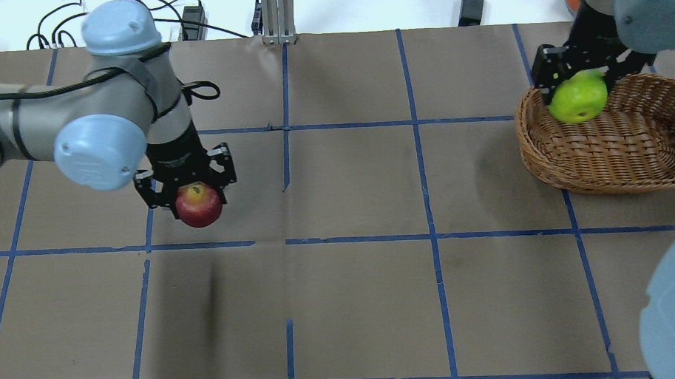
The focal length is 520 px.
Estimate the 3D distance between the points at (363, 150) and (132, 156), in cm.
55.3
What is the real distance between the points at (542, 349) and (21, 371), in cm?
81.0
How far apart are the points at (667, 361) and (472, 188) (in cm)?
66.9
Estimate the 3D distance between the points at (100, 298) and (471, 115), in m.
0.745
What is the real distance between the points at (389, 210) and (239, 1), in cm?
68.5
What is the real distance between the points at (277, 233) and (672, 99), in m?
0.731
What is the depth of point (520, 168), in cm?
91.1
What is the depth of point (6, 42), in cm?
122.4
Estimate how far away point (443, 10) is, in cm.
119.6
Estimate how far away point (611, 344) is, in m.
0.784
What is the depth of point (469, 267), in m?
0.849
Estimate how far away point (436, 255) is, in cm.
86.1
